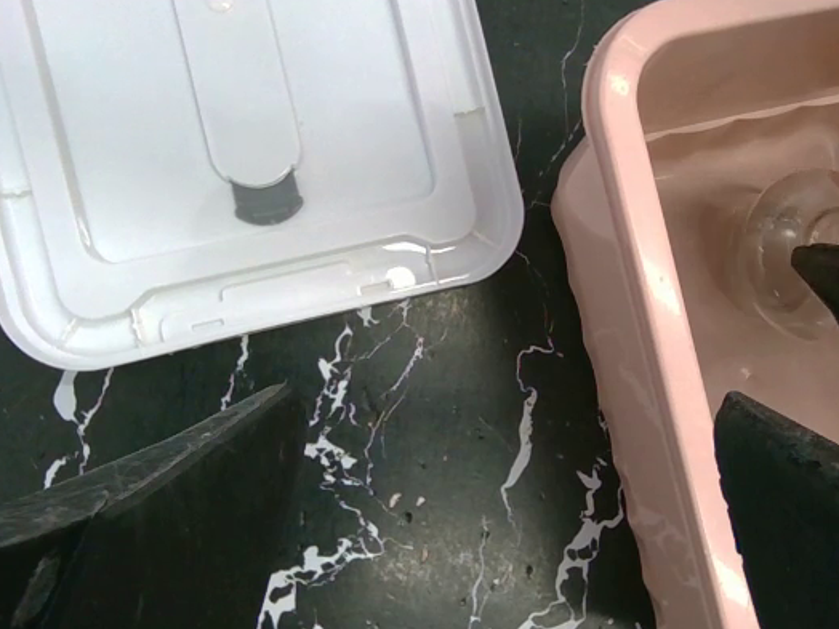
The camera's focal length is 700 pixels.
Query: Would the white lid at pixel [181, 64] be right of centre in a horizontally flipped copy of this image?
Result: Yes.
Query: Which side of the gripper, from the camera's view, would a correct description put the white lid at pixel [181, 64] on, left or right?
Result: Left.
